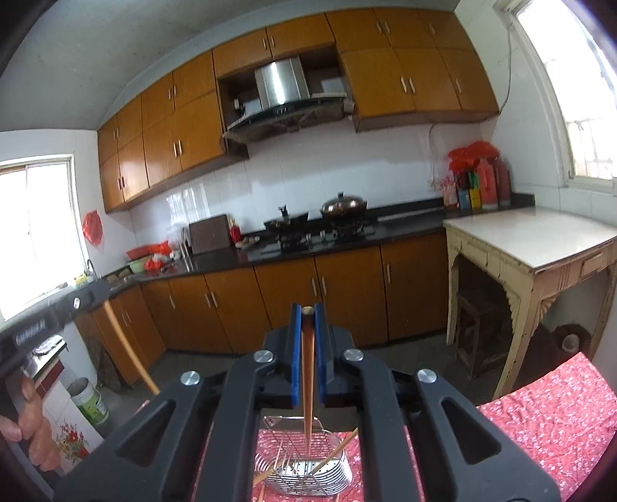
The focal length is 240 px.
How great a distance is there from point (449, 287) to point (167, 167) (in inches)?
83.04

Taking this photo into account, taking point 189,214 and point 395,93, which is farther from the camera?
point 189,214

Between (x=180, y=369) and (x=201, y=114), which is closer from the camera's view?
(x=201, y=114)

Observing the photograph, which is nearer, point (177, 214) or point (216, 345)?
point (216, 345)

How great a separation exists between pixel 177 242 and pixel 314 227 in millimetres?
1285

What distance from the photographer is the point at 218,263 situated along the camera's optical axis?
1488 mm

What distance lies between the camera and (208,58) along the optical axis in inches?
48.15

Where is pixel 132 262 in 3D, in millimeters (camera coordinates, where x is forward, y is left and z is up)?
(1836, 1683, -104)

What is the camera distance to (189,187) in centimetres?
189.5

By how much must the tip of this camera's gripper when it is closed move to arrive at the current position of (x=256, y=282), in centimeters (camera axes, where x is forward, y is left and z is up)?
(126.2, 30.5, -14.3)

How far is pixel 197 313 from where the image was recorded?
1543 mm

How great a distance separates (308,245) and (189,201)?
4.150 ft

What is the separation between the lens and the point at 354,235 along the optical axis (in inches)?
54.37

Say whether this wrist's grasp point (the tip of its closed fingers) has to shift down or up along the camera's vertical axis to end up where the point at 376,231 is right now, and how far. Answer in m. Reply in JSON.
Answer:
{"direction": "up", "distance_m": 0.161}

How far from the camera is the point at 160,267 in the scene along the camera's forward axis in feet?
5.990

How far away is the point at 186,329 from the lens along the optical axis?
1618mm

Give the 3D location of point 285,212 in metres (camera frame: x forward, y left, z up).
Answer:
(1.492, 0.139, 0.250)

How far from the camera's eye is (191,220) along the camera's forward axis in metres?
1.971

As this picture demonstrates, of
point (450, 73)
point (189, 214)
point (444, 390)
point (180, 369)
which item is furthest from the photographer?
point (189, 214)

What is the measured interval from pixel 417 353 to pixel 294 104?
5.448ft

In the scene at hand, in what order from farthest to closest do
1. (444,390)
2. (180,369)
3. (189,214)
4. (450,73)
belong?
(189,214) > (180,369) > (450,73) > (444,390)

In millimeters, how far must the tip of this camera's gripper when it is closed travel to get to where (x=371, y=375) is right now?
67

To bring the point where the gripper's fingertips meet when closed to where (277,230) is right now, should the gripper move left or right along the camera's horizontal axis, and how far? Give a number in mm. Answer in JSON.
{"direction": "left", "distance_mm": 189}

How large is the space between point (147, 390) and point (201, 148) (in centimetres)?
179.3

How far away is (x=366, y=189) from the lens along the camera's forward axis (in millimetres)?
1683

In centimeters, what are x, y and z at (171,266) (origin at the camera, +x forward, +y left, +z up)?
(178.9, 116.5, -12.2)

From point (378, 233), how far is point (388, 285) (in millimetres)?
308
